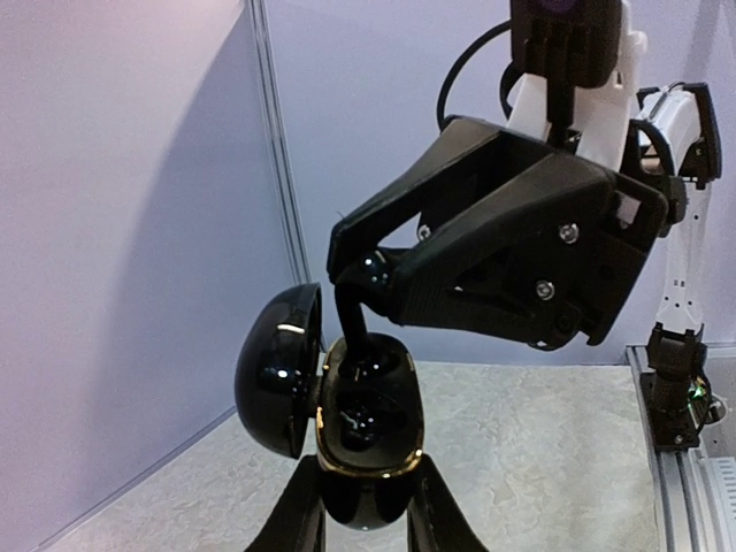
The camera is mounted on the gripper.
<question>The surface at [675, 188]: more than 35 centimeters from the lens or not? True or false?</question>
<answer>false</answer>
<question>The surface at [430, 385]: more than 30 centimeters from the lens or not? True or false?</question>
<answer>true</answer>
<question>The surface at [506, 257]: more than 20 centimeters from the lens or not? True or false?</question>
<answer>false</answer>
<question>The surface at [588, 491]: more than 60 centimeters from the lens or not? True or false?</question>
<answer>false</answer>
<question>The surface at [480, 521]: more than 76 centimeters from the lens or not? True or false?</question>
<answer>false</answer>
<question>The surface at [70, 23]: more than 80 centimeters from the lens or not? True or false?</question>
<answer>false</answer>
<question>Now find how far the surface at [588, 491] is from the surface at [70, 23]. Report lengths in cm. Roughly is fine. Tell me briefly.</question>
<answer>Close to 100 centimeters.</answer>
